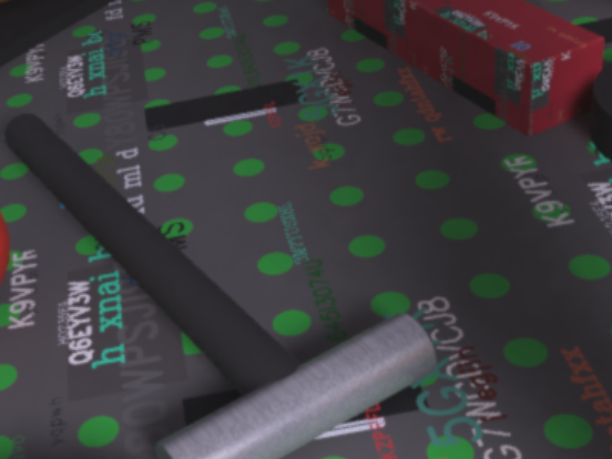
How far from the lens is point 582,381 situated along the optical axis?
1.319ft

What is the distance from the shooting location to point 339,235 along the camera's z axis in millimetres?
492

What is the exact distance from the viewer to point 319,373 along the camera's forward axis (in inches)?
14.93

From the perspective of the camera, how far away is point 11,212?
53.6cm

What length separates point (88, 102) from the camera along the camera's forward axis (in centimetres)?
62.8
